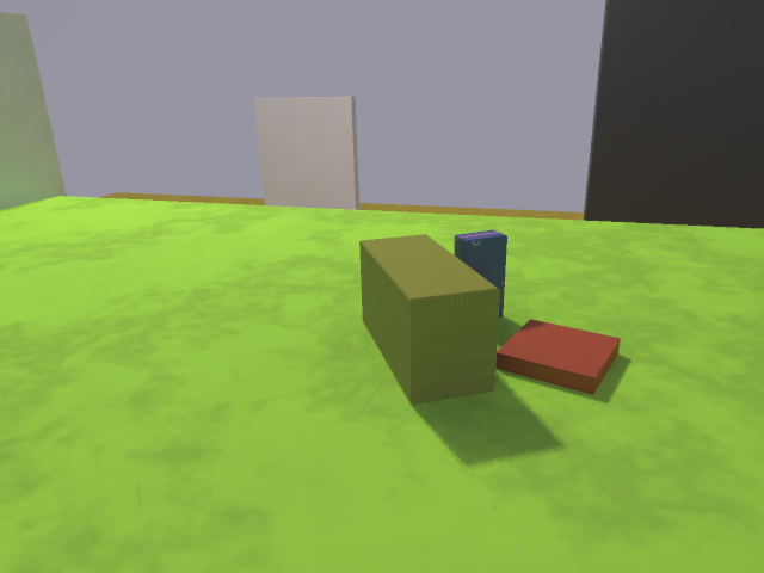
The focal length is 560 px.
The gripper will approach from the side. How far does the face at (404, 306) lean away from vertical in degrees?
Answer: 0
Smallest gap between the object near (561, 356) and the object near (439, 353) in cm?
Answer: 1.1
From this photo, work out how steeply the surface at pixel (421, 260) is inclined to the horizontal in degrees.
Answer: 0
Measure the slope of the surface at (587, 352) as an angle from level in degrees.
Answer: 0
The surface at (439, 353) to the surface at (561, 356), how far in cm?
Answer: 7.3
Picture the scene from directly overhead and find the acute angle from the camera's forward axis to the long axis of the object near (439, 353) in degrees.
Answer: 14
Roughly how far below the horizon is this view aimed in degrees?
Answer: 20
